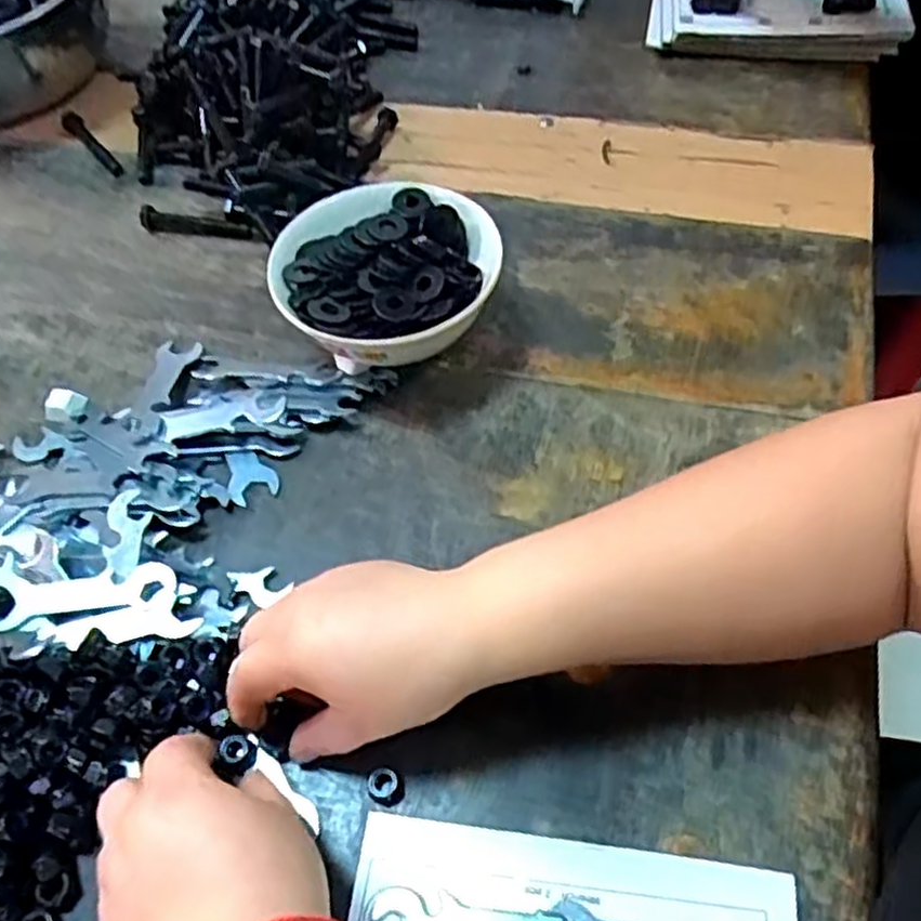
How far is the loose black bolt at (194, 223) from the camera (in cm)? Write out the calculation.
Edges: (138, 219), (260, 231)
Real span ≈ 9.0 cm
Span in pixels = √((260 - 138)² + (231 - 219)²) = 123 px
Focal length ≈ 800 px
Depth = focal length × real span / span in pixels = 800 × 9.0 / 123 = 58.5 cm
